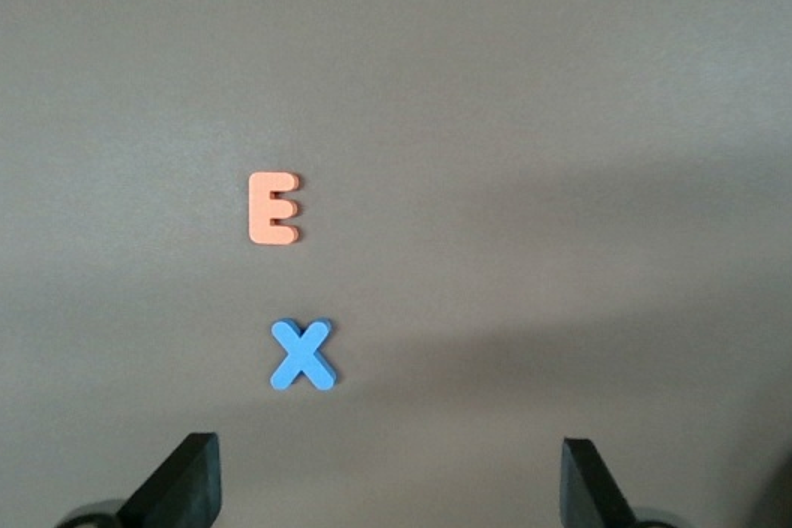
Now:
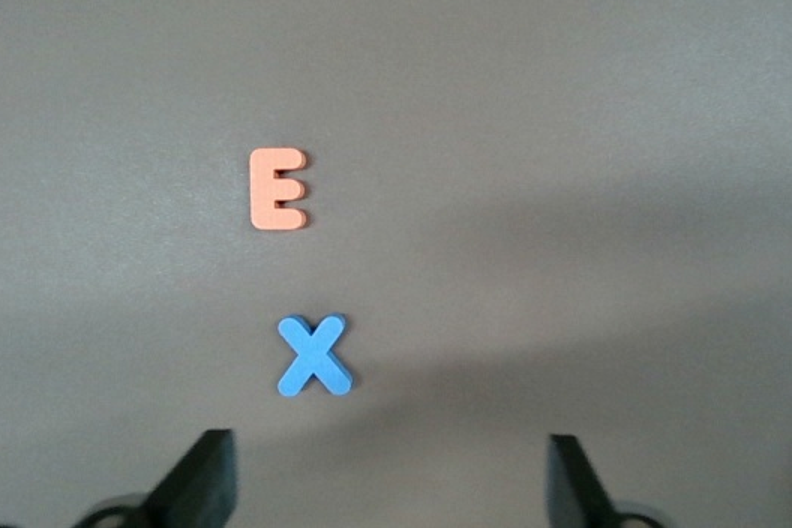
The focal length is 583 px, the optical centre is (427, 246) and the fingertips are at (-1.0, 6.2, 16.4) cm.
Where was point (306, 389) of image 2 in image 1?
[295, 384]
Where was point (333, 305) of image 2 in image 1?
[321, 311]
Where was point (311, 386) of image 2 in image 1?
[299, 381]
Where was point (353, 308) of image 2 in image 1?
[340, 313]
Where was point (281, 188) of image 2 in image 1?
[276, 207]
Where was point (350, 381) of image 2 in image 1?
[333, 378]
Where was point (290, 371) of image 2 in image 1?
[281, 367]
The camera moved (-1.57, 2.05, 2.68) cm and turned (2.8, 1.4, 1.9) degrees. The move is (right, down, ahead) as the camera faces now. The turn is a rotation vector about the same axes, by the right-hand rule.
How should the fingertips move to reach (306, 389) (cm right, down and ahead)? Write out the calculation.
Match in image 1: (295, 384)
Lens distortion: small
Corrected for the turn = (295, 384) rotated by (-2.8, -1.4, -1.9) degrees = (283, 420)
Disparity in y = 420 - 389 = 31 px
Pixels from centre = 420 - 246 = 174 px
Depth = (focal length * move down - pixels from centre * move ahead) / disparity = (583 * 2.05 - 174 * 2.68) / 31 = (1195.15 - 466.32) / 31 = 728.83 / 31 = 23.5 cm
Right of the camera = (x - centre x) * depth / focal length = (306 - 427) * 23.5 / 583 = -4.9 cm
Down from the camera = (y - centre y) * depth / focal length = (389 - 246) * 23.5 / 583 = 5.8 cm
Offset = (right, down, depth) - fingertips = (-4.9, 5.8, 23.5) - (-1.0, 6.2, 16.4) = (-3.9, -0.4, 7.1) cm
Between the fingers? no
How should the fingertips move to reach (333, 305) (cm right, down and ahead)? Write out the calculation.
Match in image 1: (321, 311)
Lens distortion: small
Corrected for the turn = (321, 311) rotated by (-2.8, -1.4, -1.9) degrees = (308, 344)
Disparity in y = 344 - 305 = 39 px
Pixels from centre = 344 - 246 = 98 px
Depth = (focal length * move down - pixels from centre * move ahead) / disparity = (583 * 2.05 - 98 * 2.68) / 39 = (1195.15 - 262.64) / 39 = 932.51 / 39 = 23.9 cm
Right of the camera = (x - centre x) * depth / focal length = (333 - 427) * 23.9 / 583 = -3.9 cm
Down from the camera = (y - centre y) * depth / focal length = (305 - 246) * 23.9 / 583 = 2.4 cm
Offset = (right, down, depth) - fingertips = (-3.9, 2.4, 23.9) - (-1.0, 6.2, 16.4) = (-2.9, -3.8, 7.5) cm
Between the fingers? no
